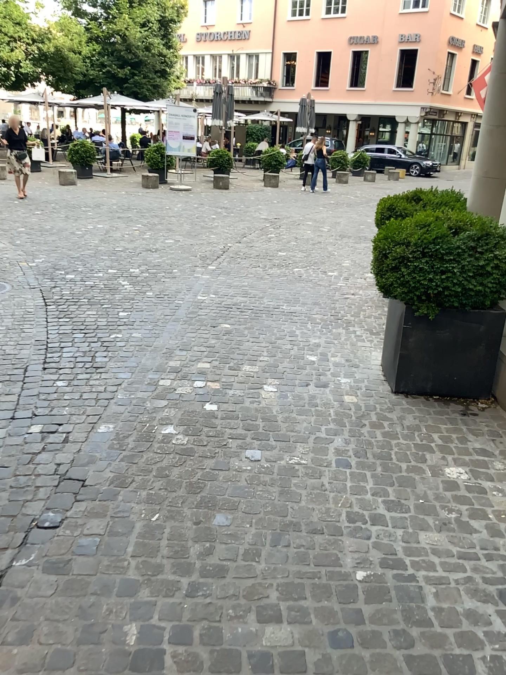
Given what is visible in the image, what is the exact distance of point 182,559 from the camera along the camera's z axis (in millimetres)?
2094

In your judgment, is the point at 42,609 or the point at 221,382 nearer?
the point at 42,609

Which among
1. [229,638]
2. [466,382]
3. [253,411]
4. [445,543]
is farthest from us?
[466,382]

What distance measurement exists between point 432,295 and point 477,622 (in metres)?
1.94

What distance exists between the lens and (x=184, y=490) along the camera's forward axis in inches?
99.2

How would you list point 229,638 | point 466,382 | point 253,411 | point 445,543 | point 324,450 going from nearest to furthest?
point 229,638 → point 445,543 → point 324,450 → point 253,411 → point 466,382

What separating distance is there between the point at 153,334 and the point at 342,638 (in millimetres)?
3157

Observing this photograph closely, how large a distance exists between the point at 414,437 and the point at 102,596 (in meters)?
1.83

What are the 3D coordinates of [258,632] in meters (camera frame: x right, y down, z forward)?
(0.02, 0.96, 1.78)

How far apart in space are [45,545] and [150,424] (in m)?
1.04

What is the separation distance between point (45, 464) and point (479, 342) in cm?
260

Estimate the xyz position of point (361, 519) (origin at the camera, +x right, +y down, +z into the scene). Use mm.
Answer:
(456, 792, 2355)

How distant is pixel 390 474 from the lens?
2697 mm

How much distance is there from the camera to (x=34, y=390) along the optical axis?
3500 millimetres

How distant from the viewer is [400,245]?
3.49 m

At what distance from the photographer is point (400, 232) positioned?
3.53 metres

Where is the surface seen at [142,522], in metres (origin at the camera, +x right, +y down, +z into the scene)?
(-0.45, 0.78, 2.29)

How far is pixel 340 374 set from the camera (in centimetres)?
392

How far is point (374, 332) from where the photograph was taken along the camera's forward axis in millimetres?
4797

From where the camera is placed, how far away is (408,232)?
347cm

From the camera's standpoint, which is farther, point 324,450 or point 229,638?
point 324,450

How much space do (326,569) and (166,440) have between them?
1.19 meters
